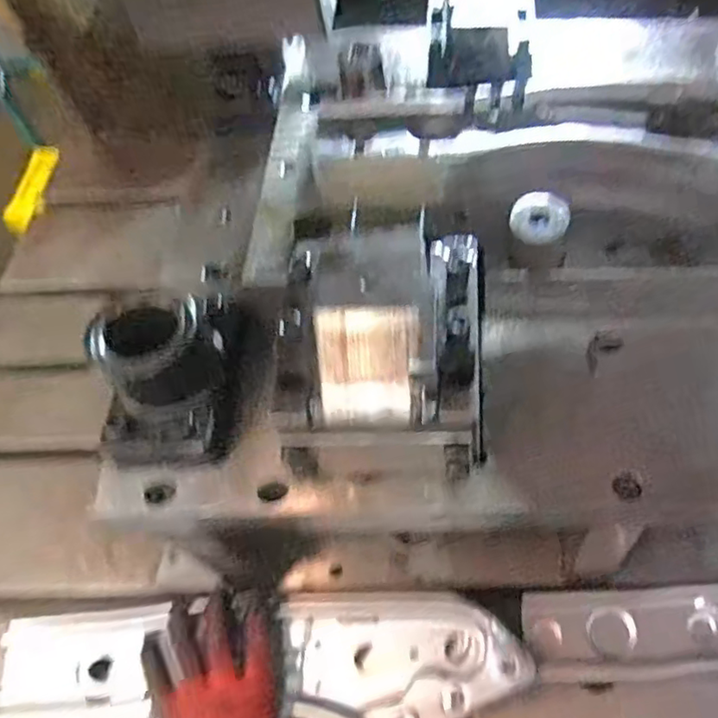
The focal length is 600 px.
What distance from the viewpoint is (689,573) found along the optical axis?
0.491 m

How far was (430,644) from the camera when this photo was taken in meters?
0.485

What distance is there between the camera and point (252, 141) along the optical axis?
2.122 ft

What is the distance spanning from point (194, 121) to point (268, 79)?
0.078m

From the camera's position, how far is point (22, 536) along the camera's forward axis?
0.715 meters

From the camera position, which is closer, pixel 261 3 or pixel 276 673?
pixel 276 673

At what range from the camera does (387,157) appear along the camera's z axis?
493 mm

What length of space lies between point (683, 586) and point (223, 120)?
2.025 ft

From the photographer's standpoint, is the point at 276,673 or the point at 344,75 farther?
the point at 344,75

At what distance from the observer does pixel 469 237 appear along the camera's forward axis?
434 millimetres

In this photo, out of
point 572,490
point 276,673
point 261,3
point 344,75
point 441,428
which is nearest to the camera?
point 441,428

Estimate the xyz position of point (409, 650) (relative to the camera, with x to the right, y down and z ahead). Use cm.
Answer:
(4.4, 25.0, 48.7)

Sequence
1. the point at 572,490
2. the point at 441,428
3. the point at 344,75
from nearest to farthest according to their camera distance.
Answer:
1. the point at 441,428
2. the point at 572,490
3. the point at 344,75

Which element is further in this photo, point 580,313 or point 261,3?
point 261,3

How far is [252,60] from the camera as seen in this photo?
2.077 ft

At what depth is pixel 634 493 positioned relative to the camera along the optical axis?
0.368m

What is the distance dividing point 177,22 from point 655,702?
741mm

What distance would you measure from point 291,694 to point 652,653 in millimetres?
320

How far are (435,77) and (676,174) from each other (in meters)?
0.244

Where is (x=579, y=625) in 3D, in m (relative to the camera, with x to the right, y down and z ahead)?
(0.203, 0.246, 0.500)

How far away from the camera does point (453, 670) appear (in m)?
0.473

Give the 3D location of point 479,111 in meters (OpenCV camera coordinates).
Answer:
(0.105, -0.199, 0.516)

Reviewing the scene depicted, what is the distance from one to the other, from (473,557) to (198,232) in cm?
38.8
